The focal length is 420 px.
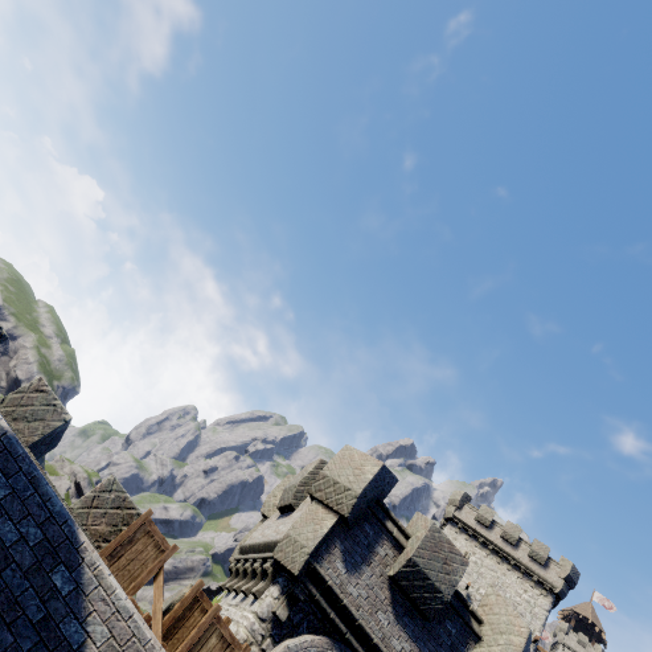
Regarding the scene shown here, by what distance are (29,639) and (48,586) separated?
0.52 metres

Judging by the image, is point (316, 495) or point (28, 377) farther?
point (28, 377)

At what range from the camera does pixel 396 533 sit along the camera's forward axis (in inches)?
463

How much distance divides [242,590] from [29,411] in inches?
279

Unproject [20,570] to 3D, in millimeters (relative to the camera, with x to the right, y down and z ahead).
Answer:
(-3810, 3016, 5109)

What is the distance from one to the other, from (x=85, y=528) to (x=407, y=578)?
7731 millimetres

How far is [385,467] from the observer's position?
12089mm

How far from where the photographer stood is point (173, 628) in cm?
870

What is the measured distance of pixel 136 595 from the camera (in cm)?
6564

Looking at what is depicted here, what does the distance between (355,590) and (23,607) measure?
7.79 m

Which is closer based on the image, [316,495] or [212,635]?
[212,635]

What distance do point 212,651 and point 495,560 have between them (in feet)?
133

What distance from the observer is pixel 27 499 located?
214 inches

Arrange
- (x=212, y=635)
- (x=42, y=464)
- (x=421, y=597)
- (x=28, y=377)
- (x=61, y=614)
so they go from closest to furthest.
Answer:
(x=61, y=614), (x=212, y=635), (x=421, y=597), (x=42, y=464), (x=28, y=377)

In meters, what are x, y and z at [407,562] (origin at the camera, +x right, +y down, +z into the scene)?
(1.97, 5.89, 11.14)

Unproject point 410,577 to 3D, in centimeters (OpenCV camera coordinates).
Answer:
(202, 620, 1107)

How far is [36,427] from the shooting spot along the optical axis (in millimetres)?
9407

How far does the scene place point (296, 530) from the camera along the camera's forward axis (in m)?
11.1

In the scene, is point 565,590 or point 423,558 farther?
point 565,590

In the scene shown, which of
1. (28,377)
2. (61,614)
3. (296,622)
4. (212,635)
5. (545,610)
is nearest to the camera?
(61,614)

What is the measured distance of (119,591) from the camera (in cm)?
546

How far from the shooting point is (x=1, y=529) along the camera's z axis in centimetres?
519

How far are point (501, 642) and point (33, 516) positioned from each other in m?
11.4
